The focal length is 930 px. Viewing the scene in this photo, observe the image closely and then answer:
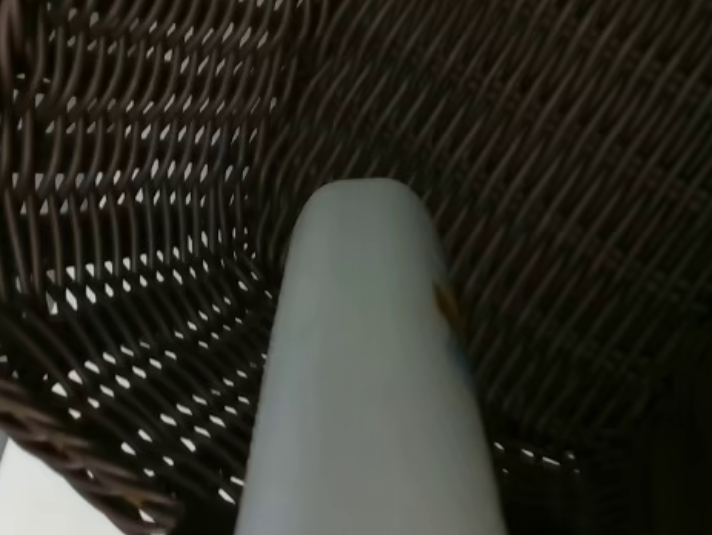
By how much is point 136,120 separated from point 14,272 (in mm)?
47

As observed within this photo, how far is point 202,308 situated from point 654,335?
118mm

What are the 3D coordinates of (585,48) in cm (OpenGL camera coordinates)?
(5.7, 5.4, -23.7)

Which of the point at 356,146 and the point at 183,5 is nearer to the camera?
the point at 183,5

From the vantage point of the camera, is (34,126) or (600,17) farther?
(600,17)

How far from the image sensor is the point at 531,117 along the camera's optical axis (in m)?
0.244

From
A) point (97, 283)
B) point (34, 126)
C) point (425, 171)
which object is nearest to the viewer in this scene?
point (34, 126)

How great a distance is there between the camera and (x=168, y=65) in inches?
8.95

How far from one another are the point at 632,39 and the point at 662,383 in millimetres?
87

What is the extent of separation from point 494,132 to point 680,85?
46 millimetres

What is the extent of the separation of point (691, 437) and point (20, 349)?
153 mm

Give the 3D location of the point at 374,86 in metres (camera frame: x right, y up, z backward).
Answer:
(0.005, 0.049, -0.257)

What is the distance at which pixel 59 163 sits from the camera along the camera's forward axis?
0.713 ft

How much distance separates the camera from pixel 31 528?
358 millimetres

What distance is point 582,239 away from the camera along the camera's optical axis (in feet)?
0.802

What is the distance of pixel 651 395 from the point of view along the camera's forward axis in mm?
245

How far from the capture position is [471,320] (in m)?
0.259

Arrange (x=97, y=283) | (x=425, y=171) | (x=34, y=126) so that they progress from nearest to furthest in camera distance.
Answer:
(x=34, y=126), (x=97, y=283), (x=425, y=171)

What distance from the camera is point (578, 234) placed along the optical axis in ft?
0.803

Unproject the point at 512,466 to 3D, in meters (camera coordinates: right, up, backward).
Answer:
(0.043, -0.054, -0.255)

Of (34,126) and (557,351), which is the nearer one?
(34,126)

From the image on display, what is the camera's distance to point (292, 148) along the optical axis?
26.6 cm
